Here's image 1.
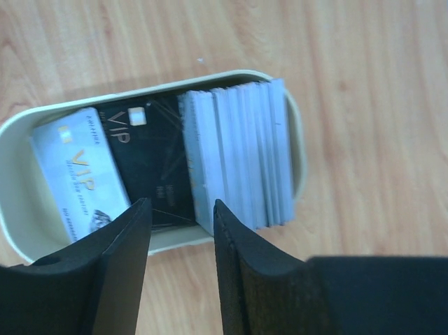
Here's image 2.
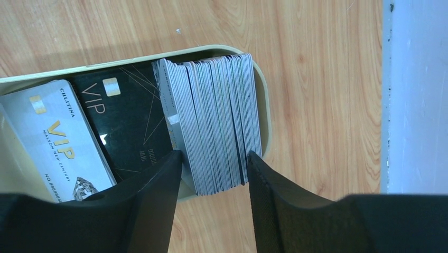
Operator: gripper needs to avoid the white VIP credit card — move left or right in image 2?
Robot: right
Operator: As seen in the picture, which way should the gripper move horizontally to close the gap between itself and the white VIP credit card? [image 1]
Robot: left
